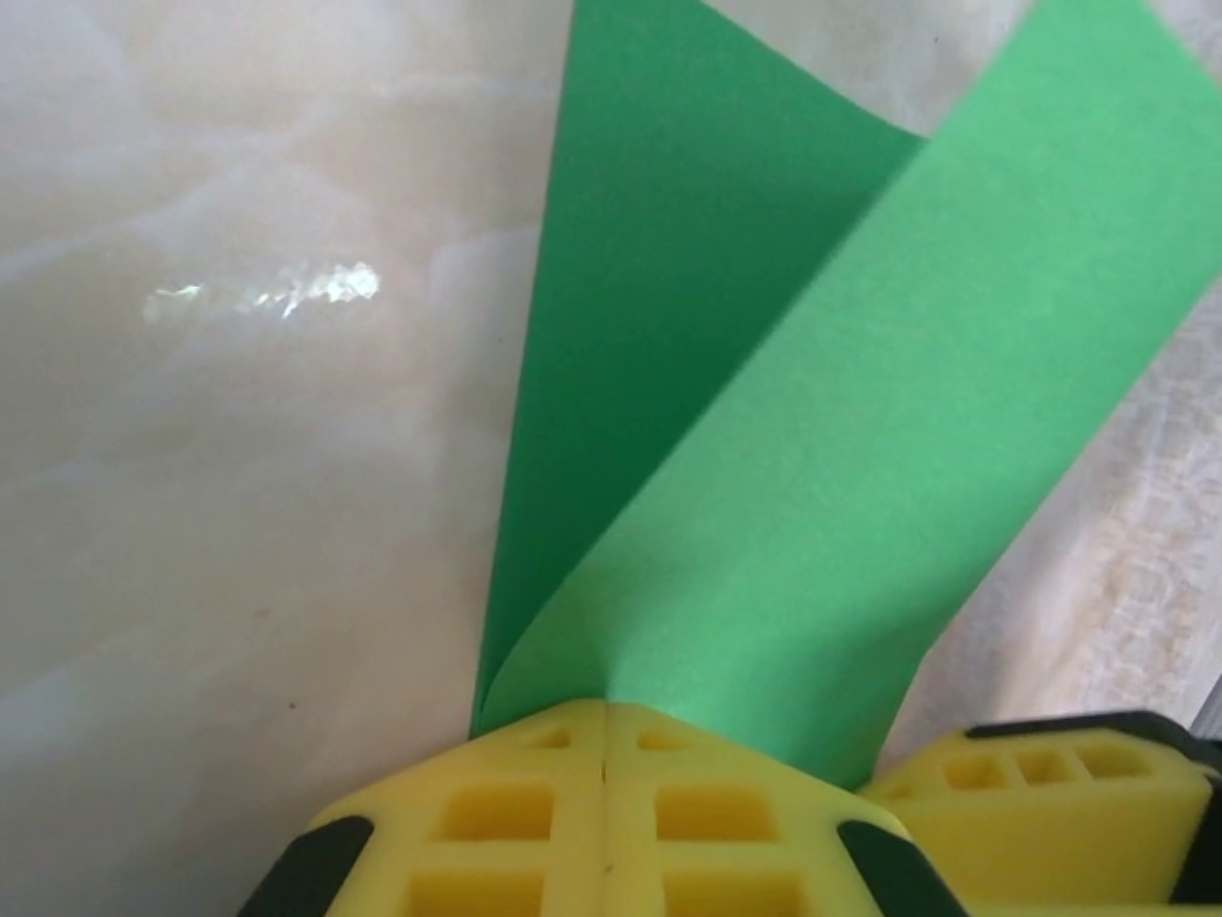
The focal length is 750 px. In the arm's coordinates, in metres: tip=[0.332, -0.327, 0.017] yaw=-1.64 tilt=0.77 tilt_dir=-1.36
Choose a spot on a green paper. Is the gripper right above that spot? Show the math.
Green paper: pixel (749, 572)
Where the gripper would land: (593, 731)
Error right in the picture ~ 0.024 m
Error up in the picture ~ 0.017 m
Picture right, in the arm's axes = (cos(yaw), sin(yaw)) = (cos(-1.64), sin(-1.64)) = (-0.069, -0.998)
Picture up, in the arm's axes = (-sin(yaw), cos(yaw)) = (0.998, -0.069)
Move = error right * picture right + error up * picture up = 0.024 * (-0.069, -0.998) + 0.017 * (0.998, -0.069) = (0.015, -0.025) m
Target = tip + move = (0.332, -0.327) + (0.015, -0.025) = (0.347, -0.352) m
Length of the move = sqrt(0.015**2 + (-0.025)**2) = 0.029 m
Lined up (within 0.02 m)? 0.029 >= 0.02, so no
